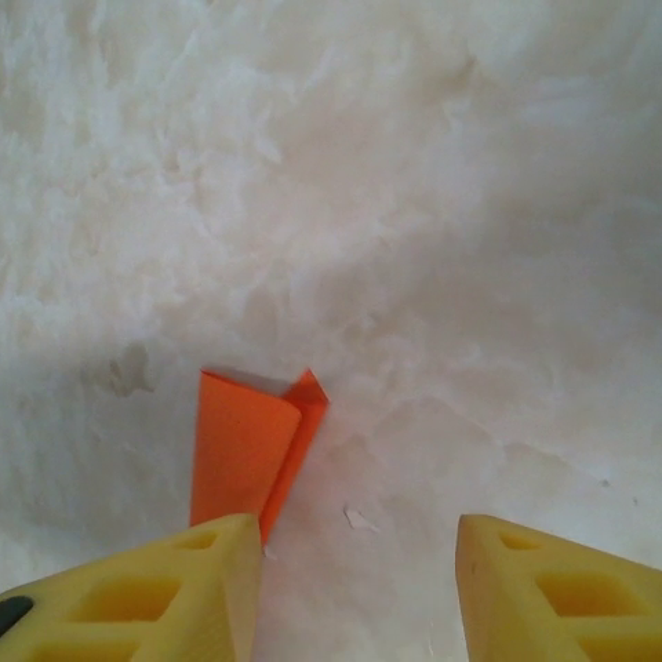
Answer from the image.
### Is the folded paper plane near column 250, row 443 to the gripper's left or to its right?
left

### Would moving the gripper 8.4 inches in its pointing direction leave it still before the folded paper plane near column 250, row 443?
nope

